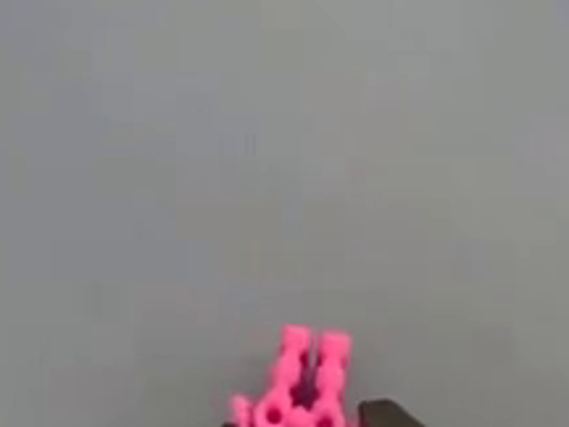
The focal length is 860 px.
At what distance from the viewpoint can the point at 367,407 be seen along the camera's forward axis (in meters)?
0.104

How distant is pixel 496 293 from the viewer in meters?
0.123

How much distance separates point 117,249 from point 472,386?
5.3 cm

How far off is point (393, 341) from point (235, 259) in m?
0.025

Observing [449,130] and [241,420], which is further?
[449,130]

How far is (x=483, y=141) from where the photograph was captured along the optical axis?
13.5 cm

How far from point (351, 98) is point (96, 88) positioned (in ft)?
0.132

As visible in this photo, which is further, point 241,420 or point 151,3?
point 151,3

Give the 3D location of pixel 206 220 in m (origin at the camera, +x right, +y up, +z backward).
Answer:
(-0.012, -0.001, -0.126)

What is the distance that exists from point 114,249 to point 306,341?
0.104 feet

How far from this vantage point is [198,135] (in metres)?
0.133

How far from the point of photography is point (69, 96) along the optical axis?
13.5 centimetres

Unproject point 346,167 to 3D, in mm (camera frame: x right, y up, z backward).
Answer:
(9, 7, -131)

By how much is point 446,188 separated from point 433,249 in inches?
0.41

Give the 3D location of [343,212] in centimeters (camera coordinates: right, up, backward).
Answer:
(0.8, 0.0, -12.8)

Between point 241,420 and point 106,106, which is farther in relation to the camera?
point 106,106

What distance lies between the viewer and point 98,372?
11.3 cm

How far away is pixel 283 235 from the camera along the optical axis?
0.125m

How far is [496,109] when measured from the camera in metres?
0.138

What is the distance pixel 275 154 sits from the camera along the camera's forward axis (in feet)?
0.432
